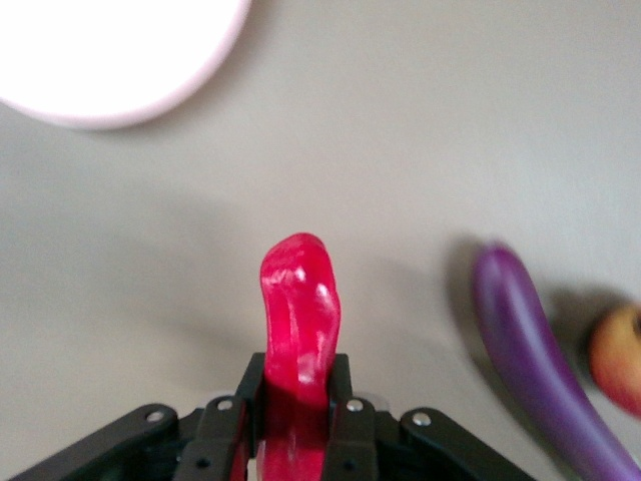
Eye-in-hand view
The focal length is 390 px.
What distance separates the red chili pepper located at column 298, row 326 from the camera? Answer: 4.9 in
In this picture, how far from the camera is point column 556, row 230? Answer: 10.0 in
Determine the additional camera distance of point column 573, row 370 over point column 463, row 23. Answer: 1.6 in
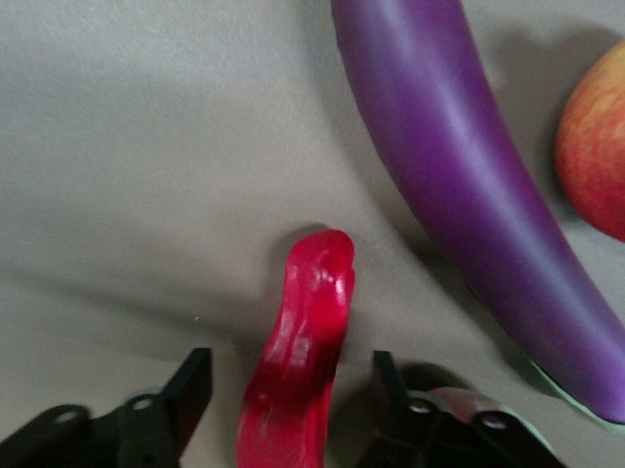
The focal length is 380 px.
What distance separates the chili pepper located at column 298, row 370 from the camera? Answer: 5.5 in
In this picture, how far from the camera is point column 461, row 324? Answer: 6.8 in
